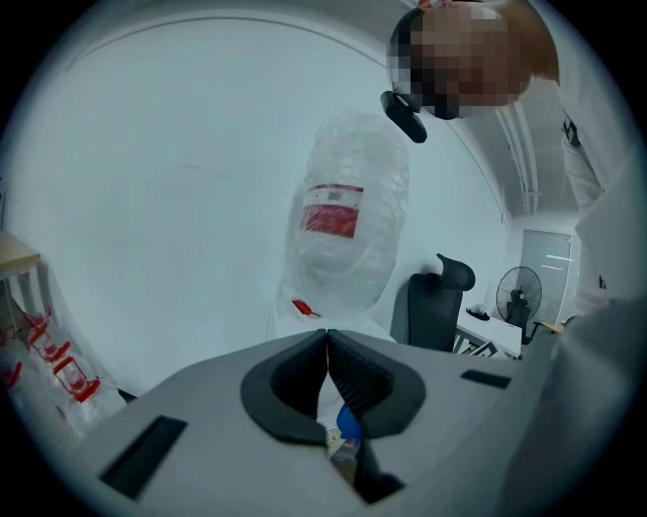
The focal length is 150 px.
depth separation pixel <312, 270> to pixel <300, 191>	14.7 centimetres.
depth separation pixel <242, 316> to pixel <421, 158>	20.4 centimetres.
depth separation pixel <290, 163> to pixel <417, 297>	19.9 centimetres.
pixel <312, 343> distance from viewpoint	8.6 centimetres.
